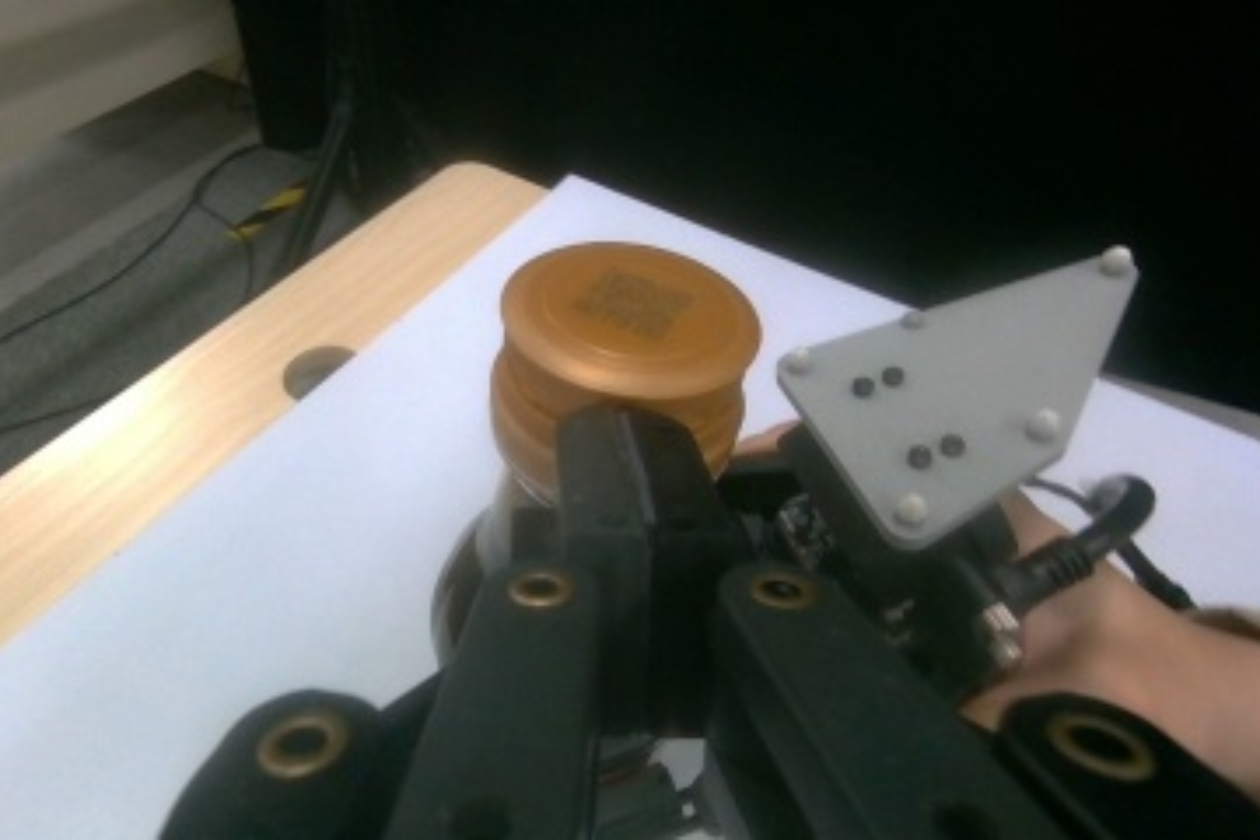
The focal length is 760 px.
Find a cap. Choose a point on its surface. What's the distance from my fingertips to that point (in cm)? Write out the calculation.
Where the fingertips would meet: pixel (607, 470), depth ≈ 11.4 cm
Cap: pixel (631, 323), depth ≈ 11.2 cm
Ahead = object depth − fingertip depth = 11.2 − 11.4 = -0.2 cm
Right of the fingertips ≈ 0.3 cm
Down from the fingertips ≈ -2.2 cm
Straight-line distance = √(ahead² + right² + down²) = √((-0.2)² + 0.3² + (-2.2)²) = 2.2 cm
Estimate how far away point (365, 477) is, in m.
0.390
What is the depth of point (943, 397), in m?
0.161
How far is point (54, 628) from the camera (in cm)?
32.7
